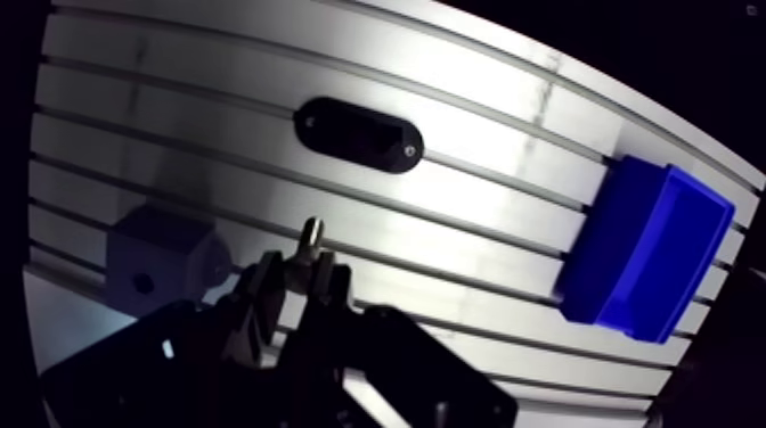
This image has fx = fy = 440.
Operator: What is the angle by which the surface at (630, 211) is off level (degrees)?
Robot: 90°
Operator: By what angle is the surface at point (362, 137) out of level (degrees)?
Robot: 9°
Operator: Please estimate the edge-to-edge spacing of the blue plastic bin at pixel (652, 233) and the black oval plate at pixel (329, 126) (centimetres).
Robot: 17.1 centimeters
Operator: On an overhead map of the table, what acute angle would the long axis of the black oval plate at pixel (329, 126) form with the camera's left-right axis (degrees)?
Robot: 18°
